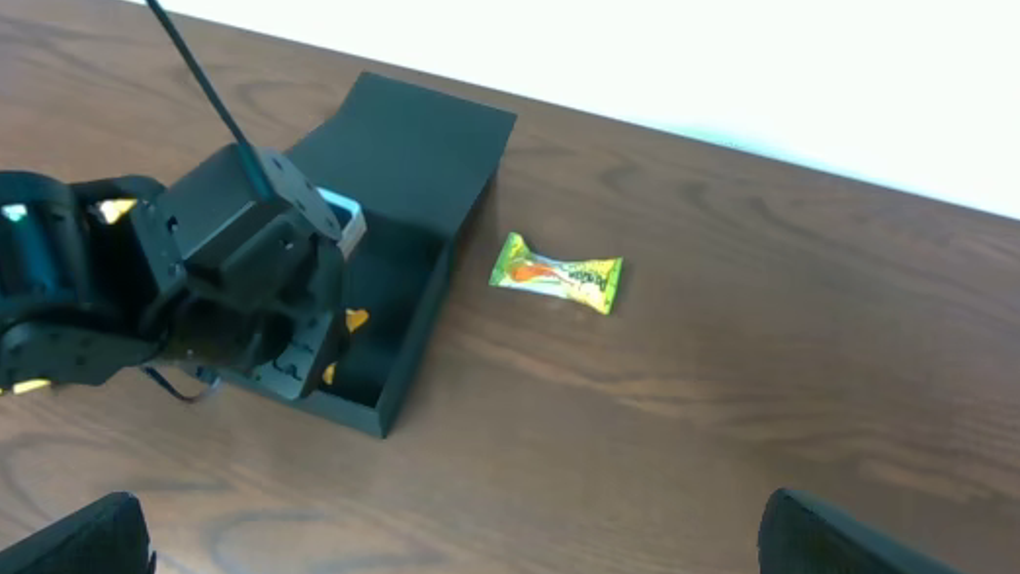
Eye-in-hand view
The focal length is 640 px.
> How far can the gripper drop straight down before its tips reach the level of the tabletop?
18.4in.
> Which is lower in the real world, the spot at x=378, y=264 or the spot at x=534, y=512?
The spot at x=534, y=512.
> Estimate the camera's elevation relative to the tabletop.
22.4in.
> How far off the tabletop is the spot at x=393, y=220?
3.1in.
